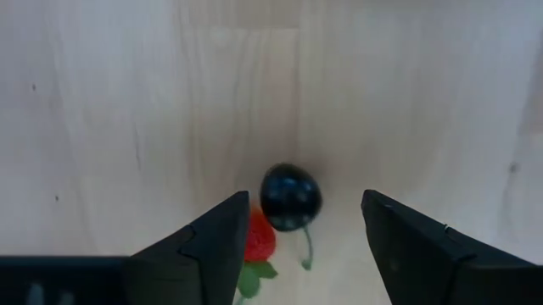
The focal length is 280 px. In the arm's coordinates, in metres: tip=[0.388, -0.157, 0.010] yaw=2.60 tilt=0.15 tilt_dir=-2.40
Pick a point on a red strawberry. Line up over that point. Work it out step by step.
Red strawberry: pixel (260, 239)
Where the gripper would land: (298, 201)
Gap right in the picture ≈ -0.016 m
Gap up in the picture ≈ -0.019 m
Picture right, in the arm's axes = (cos(yaw), sin(yaw)) = (cos(2.60), sin(2.60)) = (-0.857, 0.516)
Picture up, in the arm's axes = (-sin(yaw), cos(yaw)) = (-0.516, -0.857)
Move = gap right × picture right + gap up × picture up = -0.016 × (-0.857, 0.516) + (-0.019) × (-0.516, -0.857) = (0.024, 0.008) m
Goal = tip + move = (0.388, -0.157) + (0.024, 0.008) = (0.412, -0.149) m
Distance to move = √(0.024² + 0.008²) = 0.025 m
Lined up to begin with (within 0.02 m)? 0.025 ≥ 0.02, so no
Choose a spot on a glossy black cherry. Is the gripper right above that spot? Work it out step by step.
Glossy black cherry: pixel (289, 197)
Where the gripper would land: (298, 201)
Gap right in the picture ≈ -0.004 m
Gap up in the picture ≈ 0.002 m
Picture right, in the arm's axes = (cos(yaw), sin(yaw)) = (cos(2.60), sin(2.60)) = (-0.857, 0.516)
Picture up, in the arm's axes = (-sin(yaw), cos(yaw)) = (-0.516, -0.857)
Move = gap right × picture right + gap up × picture up = -0.004 × (-0.857, 0.516) + 0.002 × (-0.516, -0.857) = (0.002, -0.004) m
Goal = tip + move = (0.388, -0.157) + (0.002, -0.004) = (0.390, -0.161) m
Distance to move = √(0.002² + (-0.004)²) = 0.004 m
Lined up (within 0.02 m)? 0.004 < 0.02, so yes
